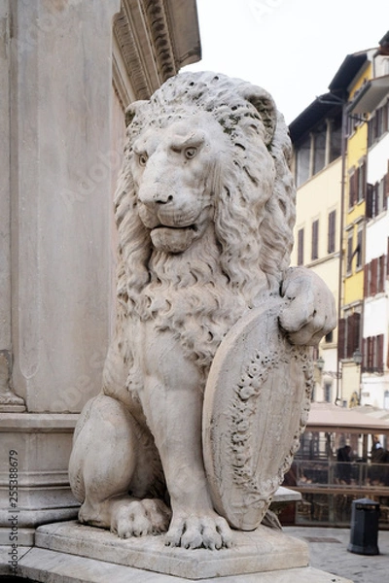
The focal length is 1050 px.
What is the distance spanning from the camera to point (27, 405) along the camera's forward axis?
12.8ft

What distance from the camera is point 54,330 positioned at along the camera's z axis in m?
3.96

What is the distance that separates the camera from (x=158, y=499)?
3445 millimetres

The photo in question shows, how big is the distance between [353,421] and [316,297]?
40.9ft

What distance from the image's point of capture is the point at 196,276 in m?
3.33

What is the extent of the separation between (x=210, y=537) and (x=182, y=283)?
0.79 meters

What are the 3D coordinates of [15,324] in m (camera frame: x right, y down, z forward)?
(-0.67, 0.12, 3.92)

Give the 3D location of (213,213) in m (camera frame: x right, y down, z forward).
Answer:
(0.06, -0.25, 3.33)

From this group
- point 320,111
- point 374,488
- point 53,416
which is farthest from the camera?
point 320,111

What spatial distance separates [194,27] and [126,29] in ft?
4.95

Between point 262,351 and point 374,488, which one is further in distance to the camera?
point 374,488

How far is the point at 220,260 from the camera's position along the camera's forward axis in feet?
11.0

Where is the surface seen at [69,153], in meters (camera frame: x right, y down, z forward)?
(-0.48, -0.54, 4.04)

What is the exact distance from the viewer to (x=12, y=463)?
381cm

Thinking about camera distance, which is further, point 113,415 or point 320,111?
point 320,111

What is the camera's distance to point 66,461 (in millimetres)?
3920

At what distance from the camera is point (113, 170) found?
16.2 feet

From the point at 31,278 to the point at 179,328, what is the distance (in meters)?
0.89

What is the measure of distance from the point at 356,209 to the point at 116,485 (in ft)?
86.3

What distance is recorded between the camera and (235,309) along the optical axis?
330 cm

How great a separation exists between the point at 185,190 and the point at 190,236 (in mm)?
153

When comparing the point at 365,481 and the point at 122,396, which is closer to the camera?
the point at 122,396

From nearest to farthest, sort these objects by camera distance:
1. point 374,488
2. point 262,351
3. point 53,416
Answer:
point 262,351, point 53,416, point 374,488
